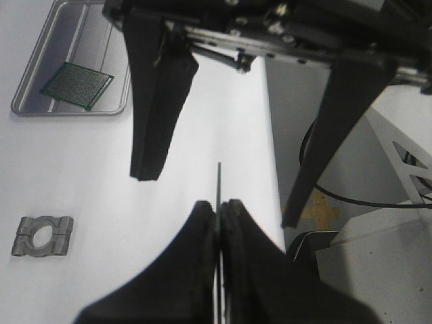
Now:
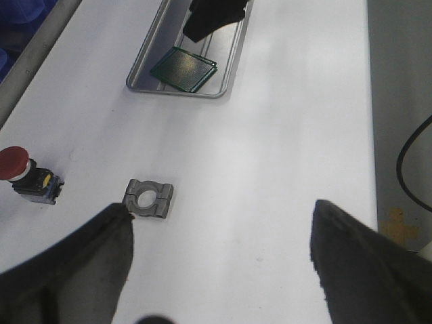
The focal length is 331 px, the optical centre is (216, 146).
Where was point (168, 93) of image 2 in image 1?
[62, 115]
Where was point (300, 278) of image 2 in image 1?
hidden
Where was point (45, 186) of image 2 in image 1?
out of view
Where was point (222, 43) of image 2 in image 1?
[118, 57]
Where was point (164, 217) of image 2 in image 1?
[64, 254]
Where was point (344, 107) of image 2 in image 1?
[243, 112]
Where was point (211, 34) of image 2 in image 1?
[106, 47]
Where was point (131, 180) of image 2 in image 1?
[23, 218]
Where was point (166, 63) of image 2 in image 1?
[58, 81]
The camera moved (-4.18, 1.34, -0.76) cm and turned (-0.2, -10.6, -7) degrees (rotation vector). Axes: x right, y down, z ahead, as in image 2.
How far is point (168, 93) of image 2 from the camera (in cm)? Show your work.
In image 1: (62, 115)
Lens distortion: small
Corrected for the turn = (62, 115) rotated by (0.2, 10.6, 7) degrees = (136, 102)
Disparity in x = 136 − 168 = -32 px
Pixels from centre = 136 − 216 = -80 px
Depth = (focal length × move right − pixels from centre × move ahead) ÷ disparity = (331 × (-4.18) − (-80) × (-0.76)) ÷ (-32) = (-1383.58 − 60.8) ÷ (-32) = -1444.38 ÷ (-32) = 45.1 cm
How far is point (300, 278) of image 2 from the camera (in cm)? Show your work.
In image 1: hidden, so can't triangulate
Depth ≈ 31.8 cm
